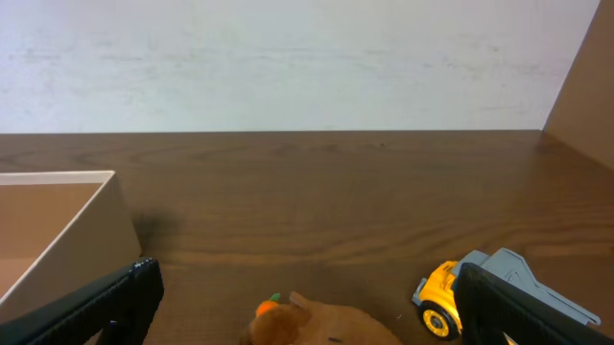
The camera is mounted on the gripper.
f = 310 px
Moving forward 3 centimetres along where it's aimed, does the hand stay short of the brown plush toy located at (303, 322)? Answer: Yes.
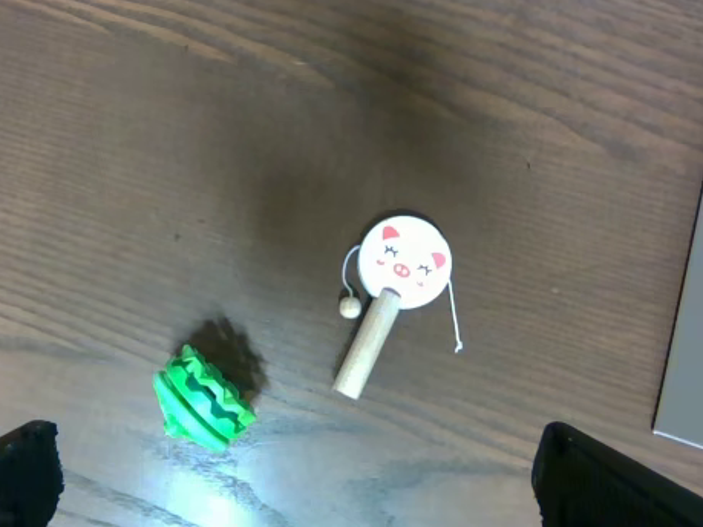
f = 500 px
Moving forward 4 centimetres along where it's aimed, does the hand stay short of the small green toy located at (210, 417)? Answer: Yes.
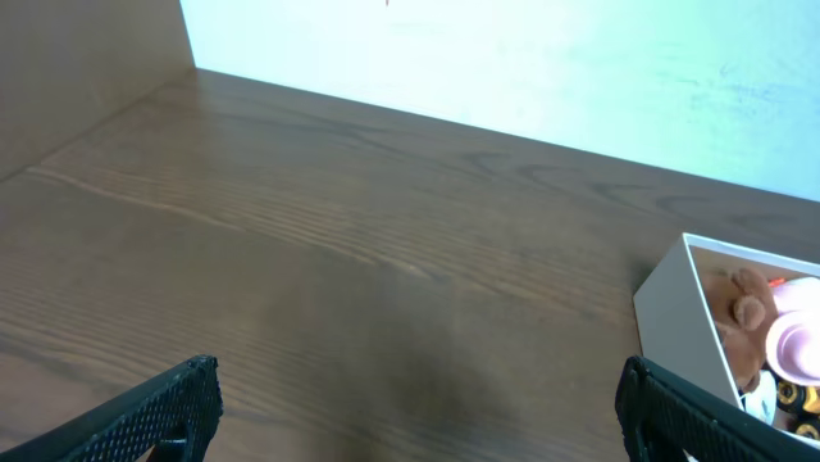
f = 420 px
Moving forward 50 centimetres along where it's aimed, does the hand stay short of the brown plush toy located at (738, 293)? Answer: No.
